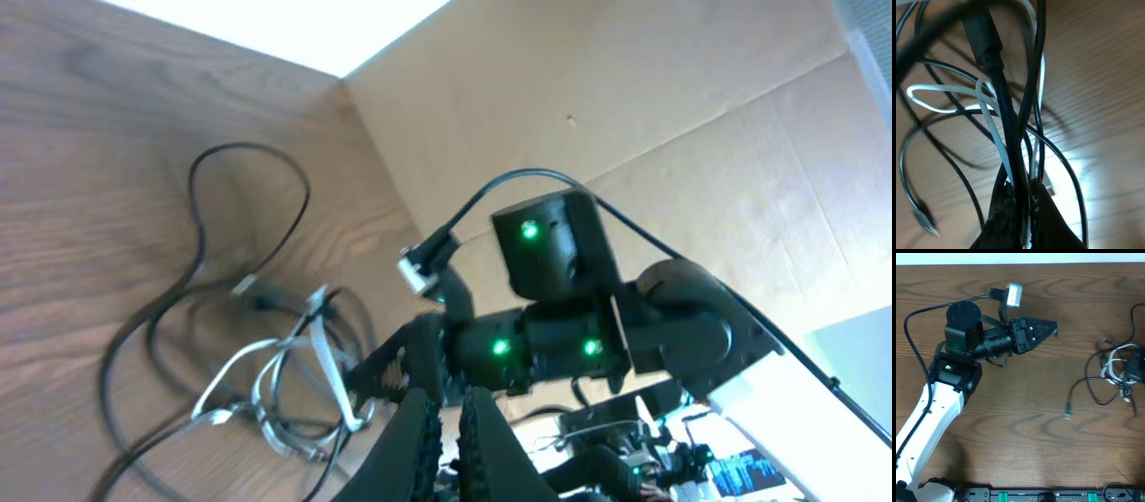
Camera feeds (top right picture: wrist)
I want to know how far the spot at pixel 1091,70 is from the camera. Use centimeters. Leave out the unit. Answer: 19.4
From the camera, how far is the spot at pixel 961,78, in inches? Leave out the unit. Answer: 8.1
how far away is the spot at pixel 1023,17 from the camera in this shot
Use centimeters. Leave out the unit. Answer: 18.3
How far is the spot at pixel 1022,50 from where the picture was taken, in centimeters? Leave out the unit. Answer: 19.2
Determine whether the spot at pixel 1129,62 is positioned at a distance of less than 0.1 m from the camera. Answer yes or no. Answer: no
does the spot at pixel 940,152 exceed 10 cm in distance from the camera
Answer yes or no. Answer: yes
